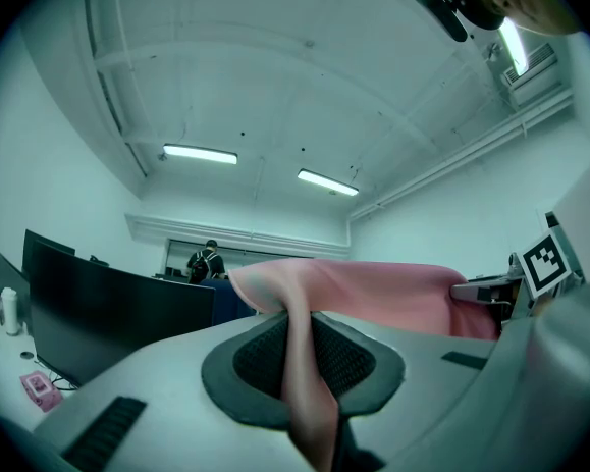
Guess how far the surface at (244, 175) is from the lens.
Approx. 3.11 m.
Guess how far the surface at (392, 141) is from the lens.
Approx. 2.07 m.
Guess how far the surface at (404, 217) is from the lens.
Approx. 2.64 m.
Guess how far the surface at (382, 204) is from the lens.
Approx. 2.90 m.
